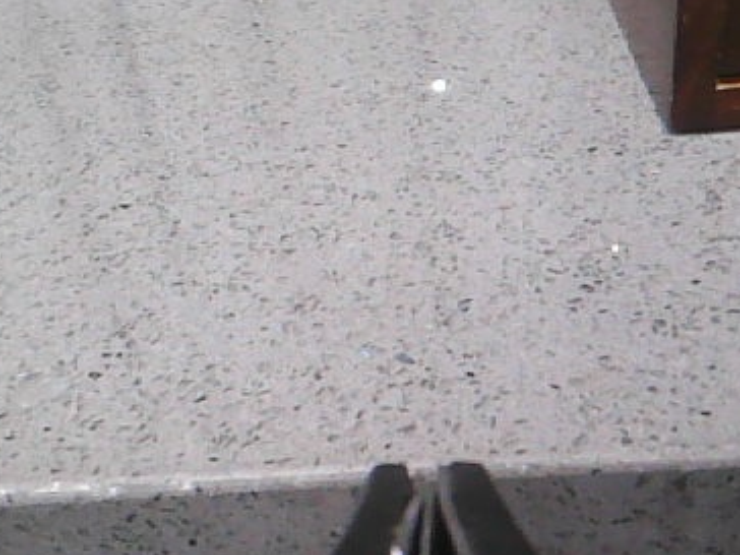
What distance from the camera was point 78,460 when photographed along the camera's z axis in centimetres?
20.3

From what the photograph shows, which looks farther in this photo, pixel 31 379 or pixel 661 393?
pixel 31 379

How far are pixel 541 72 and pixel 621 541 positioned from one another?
17.0 centimetres

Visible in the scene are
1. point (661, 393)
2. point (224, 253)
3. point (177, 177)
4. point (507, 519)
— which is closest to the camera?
point (507, 519)

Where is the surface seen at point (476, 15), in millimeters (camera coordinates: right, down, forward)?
(39, -95, 358)

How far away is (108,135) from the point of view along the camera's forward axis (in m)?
0.314

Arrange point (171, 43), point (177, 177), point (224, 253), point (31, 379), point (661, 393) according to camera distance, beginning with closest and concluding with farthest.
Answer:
point (661, 393) < point (31, 379) < point (224, 253) < point (177, 177) < point (171, 43)

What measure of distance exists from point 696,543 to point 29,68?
283mm

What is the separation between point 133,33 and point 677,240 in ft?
0.765

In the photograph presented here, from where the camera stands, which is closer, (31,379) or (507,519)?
(507,519)

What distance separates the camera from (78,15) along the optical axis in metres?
0.403

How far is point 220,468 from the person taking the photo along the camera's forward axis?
0.644 feet

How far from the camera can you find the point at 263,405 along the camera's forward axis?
20.8 cm

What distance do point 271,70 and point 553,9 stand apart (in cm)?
10.3

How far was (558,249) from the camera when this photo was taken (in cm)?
23.7

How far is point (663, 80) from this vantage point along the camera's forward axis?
0.886ft

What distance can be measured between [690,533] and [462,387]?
0.051m

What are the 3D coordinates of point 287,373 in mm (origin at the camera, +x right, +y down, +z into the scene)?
(-17, 20, 215)

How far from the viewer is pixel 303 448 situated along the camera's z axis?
19.8cm

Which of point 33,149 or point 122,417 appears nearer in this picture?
point 122,417

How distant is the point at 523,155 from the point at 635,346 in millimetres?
83

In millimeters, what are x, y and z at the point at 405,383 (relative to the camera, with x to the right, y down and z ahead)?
(7, 22, 208)

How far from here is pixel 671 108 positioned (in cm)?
26.5
